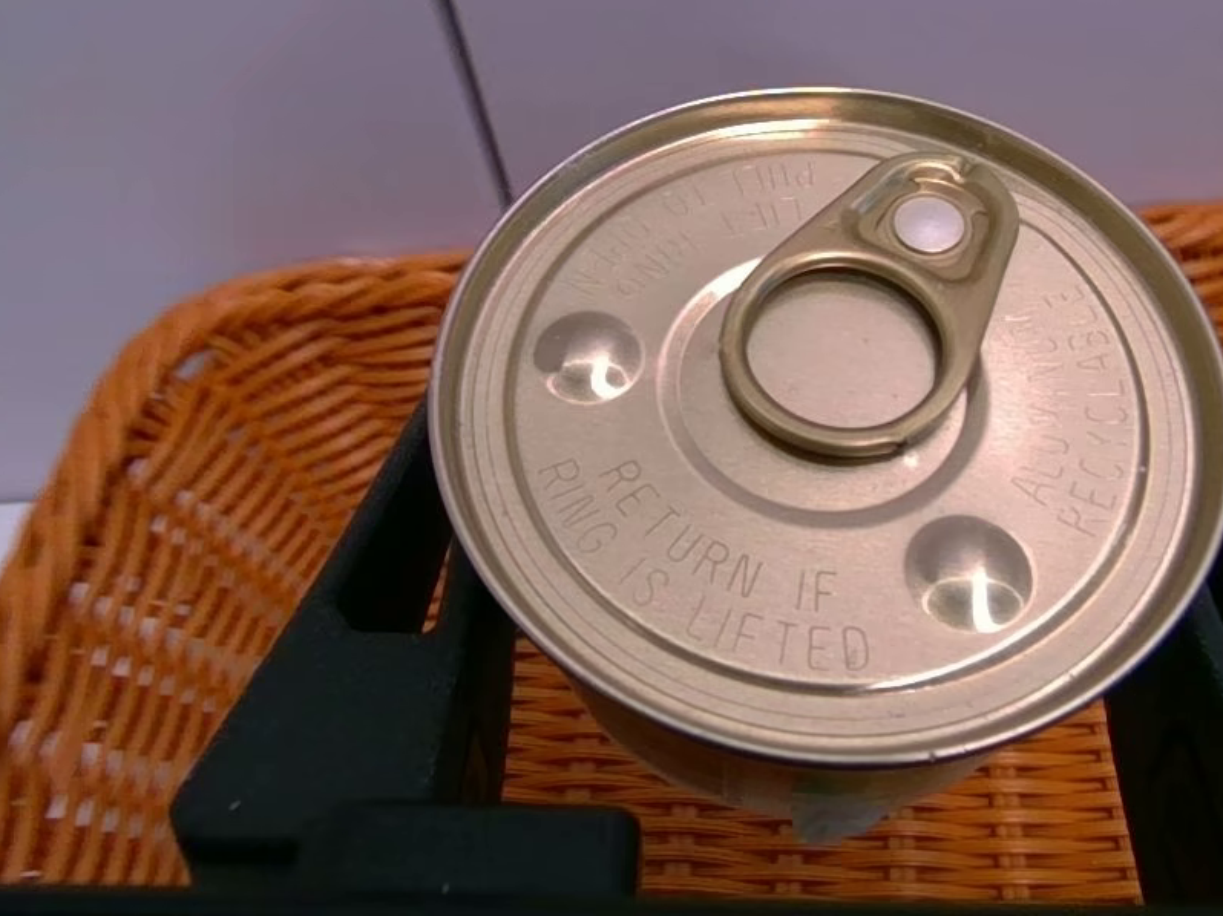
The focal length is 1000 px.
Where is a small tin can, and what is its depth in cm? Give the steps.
Position in the image: (834, 392)
Endpoints: (591, 146), (1074, 708)
Apparent span = sqrt((1074 - 591)**2 + (708 - 146)**2) = 741 px
Physical span ~ 6.8 cm
Depth = focal length * physical span / apparent span = 1000 * 6.8 / 741 = 9.2 cm
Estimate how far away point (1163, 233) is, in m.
0.207
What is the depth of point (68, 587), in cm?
18.1
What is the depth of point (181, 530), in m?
0.206
